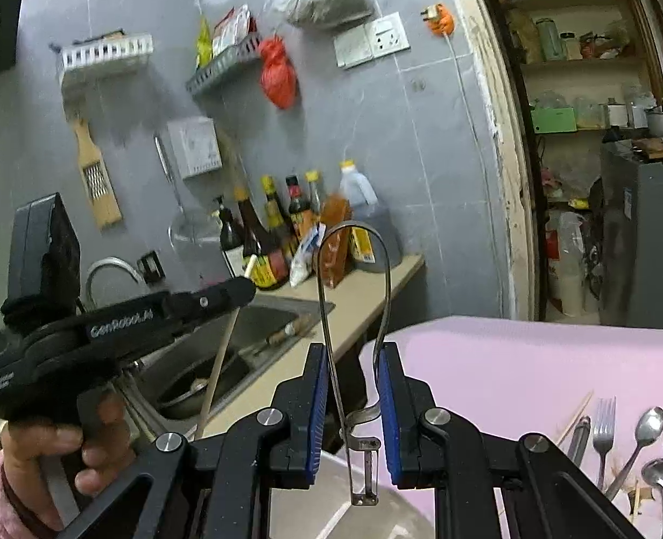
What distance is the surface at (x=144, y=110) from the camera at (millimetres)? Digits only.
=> 726
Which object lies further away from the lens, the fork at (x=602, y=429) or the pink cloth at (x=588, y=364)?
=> pink cloth
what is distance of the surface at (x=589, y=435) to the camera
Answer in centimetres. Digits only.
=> 23
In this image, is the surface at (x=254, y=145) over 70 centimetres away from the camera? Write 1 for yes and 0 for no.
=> 1
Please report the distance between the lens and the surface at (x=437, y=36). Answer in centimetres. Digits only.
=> 50
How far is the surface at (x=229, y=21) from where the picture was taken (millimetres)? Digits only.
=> 671
